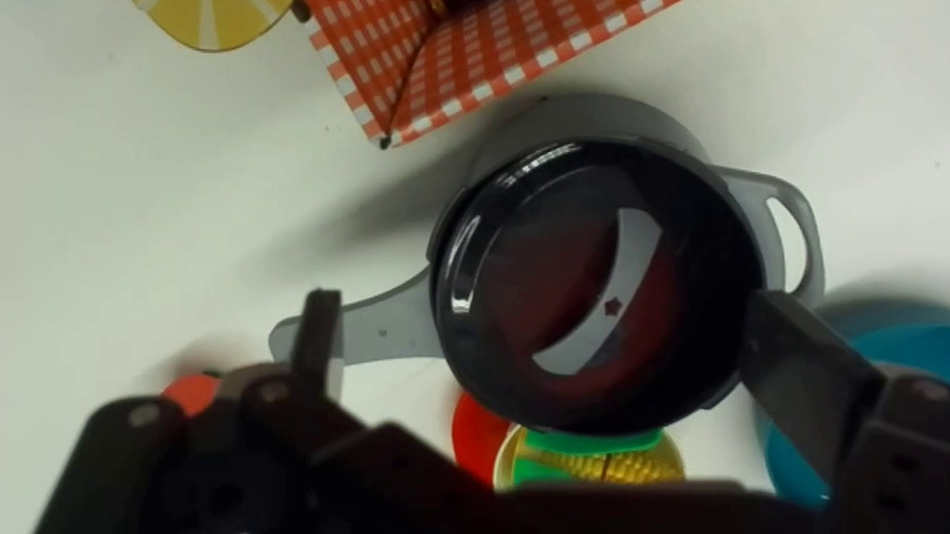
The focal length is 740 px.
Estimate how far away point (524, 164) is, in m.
0.240
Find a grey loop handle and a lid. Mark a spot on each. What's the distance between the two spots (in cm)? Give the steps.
Grey loop handle: pixel (754, 188), depth ≈ 23.5 cm
Lid: pixel (597, 274), depth ≈ 25.6 cm
Difference in the image plane ≈ 5.3 cm
Depth difference = 25.6 - 23.5 = 2.1 cm
Total distance = √(difference in the image plane² + depth difference²) = √(5.3² + 2.1²) = 5.7 cm
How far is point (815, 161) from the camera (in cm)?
30.8
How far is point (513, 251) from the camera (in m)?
0.255
